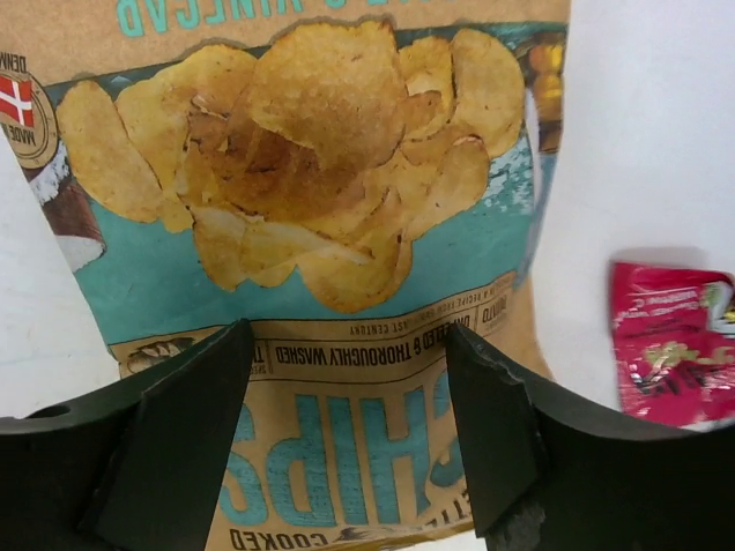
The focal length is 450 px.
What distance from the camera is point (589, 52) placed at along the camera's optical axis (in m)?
0.21

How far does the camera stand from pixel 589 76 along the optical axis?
0.21 meters

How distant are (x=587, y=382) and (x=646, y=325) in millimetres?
43

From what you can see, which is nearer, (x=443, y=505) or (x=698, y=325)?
(x=443, y=505)

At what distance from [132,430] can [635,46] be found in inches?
10.05

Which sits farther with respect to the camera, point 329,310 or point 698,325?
point 698,325

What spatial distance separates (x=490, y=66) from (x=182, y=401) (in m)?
0.12

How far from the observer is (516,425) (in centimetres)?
7.9

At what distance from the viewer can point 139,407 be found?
3.09 inches

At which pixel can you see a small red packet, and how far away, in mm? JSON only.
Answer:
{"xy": [674, 347], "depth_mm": 236}

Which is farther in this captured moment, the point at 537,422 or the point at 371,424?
the point at 371,424

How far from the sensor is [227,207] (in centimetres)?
12.5

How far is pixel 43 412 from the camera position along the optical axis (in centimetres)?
7.4

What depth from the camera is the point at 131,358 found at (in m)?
0.14

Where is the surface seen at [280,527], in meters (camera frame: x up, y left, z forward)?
(-0.090, 0.031, 0.158)

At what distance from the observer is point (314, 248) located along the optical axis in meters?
0.13

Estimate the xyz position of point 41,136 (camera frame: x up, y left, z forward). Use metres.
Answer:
(0.037, 0.088, 0.121)

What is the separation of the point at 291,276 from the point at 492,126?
0.235ft
